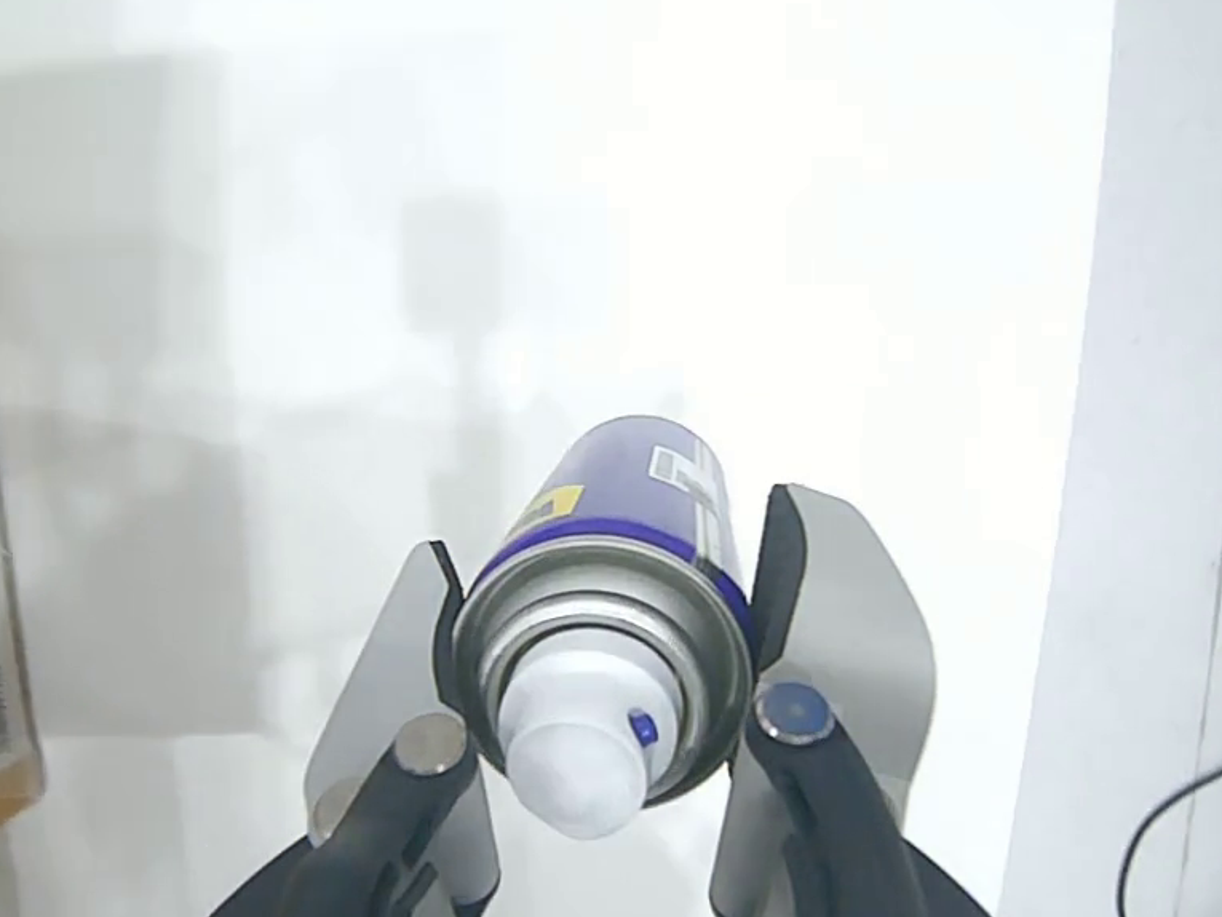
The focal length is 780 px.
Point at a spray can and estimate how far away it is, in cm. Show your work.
Pixel: (604, 628)
Edges: (458, 654), (747, 601)
Apparent size = sqrt((747 - 458)**2 + (654 - 601)**2) = 294 px
Real size ~ 3.9 cm
Depth = focal length * real size / apparent size = 780 * 3.9 / 294 = 10.3 cm
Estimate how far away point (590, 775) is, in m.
0.086
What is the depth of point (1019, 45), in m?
0.232
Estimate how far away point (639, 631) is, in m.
0.096
